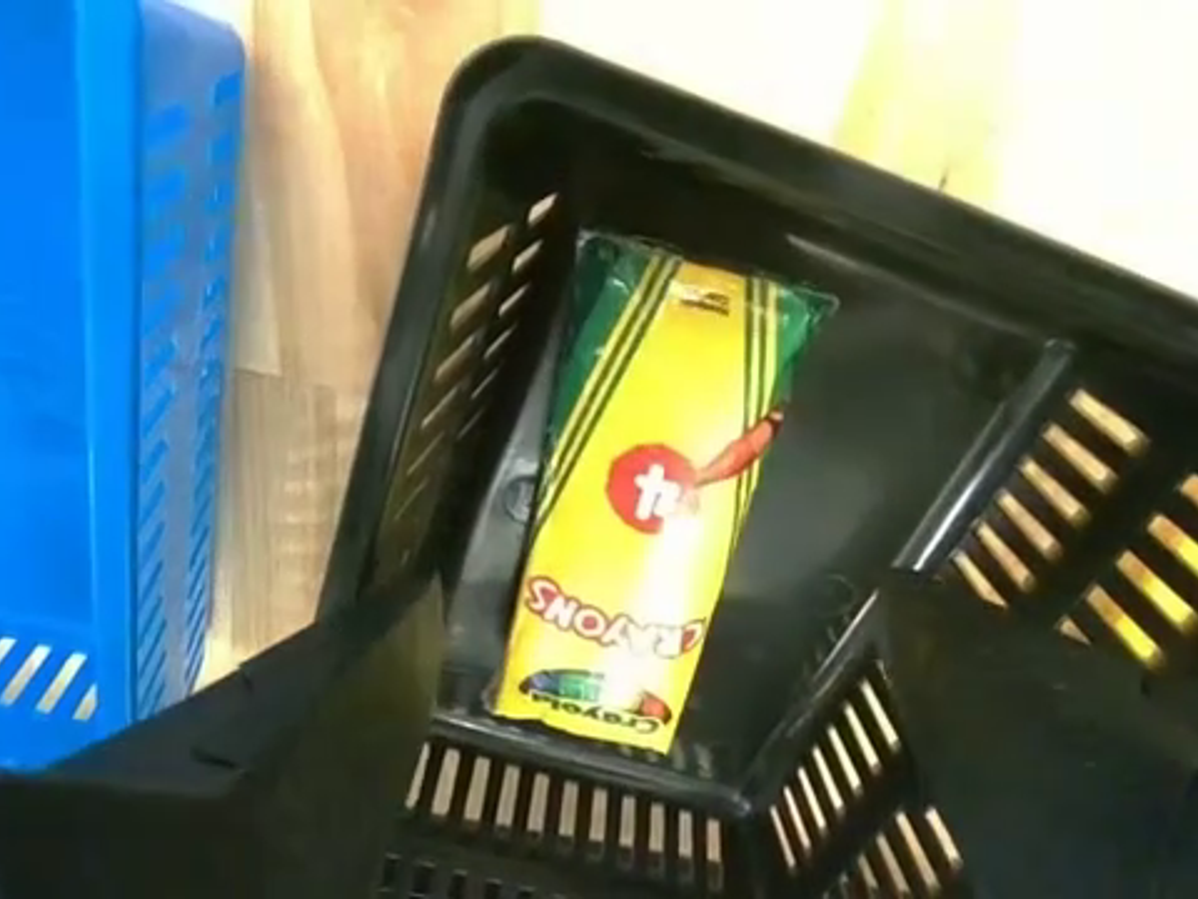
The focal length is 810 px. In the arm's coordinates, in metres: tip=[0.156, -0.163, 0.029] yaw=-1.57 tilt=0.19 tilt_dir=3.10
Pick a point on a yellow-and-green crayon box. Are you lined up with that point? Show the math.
Yellow-and-green crayon box: pixel (647, 490)
Where the gripper would land: (655, 496)
Offset right in the picture ≈ -0.001 m
Offset up in the picture ≈ 0.001 m
Picture right, in the arm's axes = (cos(yaw), sin(yaw)) = (cos(-1.57), sin(-1.57)) = (0.001, -1.000)
Picture up, in the arm's axes = (-sin(yaw), cos(yaw)) = (1.000, 0.001)
Move = offset right × picture right + offset up × picture up = -0.001 × (0.001, -1.000) + 0.001 × (1.000, 0.001) = (0.001, 0.001) m
New position = tip + move = (0.156, -0.163) + (0.001, 0.001) = (0.157, -0.162) m
Distance to move = √(0.001² + 0.001²) = 0.001 m
Lined up (within 0.02 m)? 0.001 < 0.02, so yes
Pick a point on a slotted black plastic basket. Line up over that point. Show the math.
Slotted black plastic basket: pixel (1084, 425)
Where the gripper would land: (655, 496)
Offset right in the picture ≈ 0.066 m
Offset up in the picture ≈ 0.013 m
Picture right, in the arm's axes = (cos(yaw), sin(yaw)) = (cos(-1.57), sin(-1.57)) = (0.001, -1.000)
Picture up, in the arm's axes = (-sin(yaw), cos(yaw)) = (1.000, 0.001)
Move = offset right × picture right + offset up × picture up = 0.066 × (0.001, -1.000) + 0.013 × (1.000, 0.001) = (0.013, -0.066) m
New position = tip + move = (0.156, -0.163) + (0.013, -0.066) = (0.169, -0.229) m
Distance to move = √(0.013² + (-0.066)²) = 0.067 m
Already lined up (within 0.02 m)? 0.067 ≥ 0.02, so no
